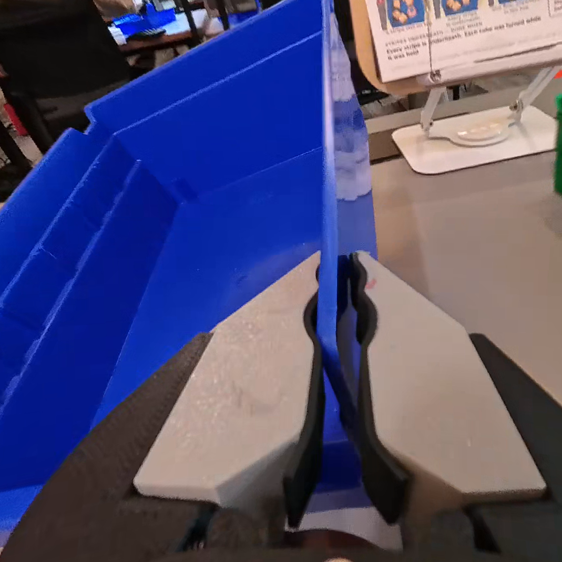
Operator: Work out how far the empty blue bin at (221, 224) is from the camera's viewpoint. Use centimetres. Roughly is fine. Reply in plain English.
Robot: Relative to the camera, the empty blue bin at (221, 224) sits at a depth of 35 cm.
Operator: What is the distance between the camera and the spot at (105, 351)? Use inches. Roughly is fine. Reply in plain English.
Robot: In this image, the depth of the spot at (105, 351) is roughly 11 in.
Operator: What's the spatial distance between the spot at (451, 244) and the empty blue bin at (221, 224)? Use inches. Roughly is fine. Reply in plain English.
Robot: The estimated distance from the empty blue bin at (221, 224) to the spot at (451, 244) is 9 in.
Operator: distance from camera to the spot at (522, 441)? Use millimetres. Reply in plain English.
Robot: The camera sees the spot at (522, 441) at a depth of 65 mm.
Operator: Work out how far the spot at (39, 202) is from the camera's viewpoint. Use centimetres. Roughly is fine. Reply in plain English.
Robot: The estimated depth of the spot at (39, 202) from the camera is 29 cm.
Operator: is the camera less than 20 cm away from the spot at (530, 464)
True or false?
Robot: True.
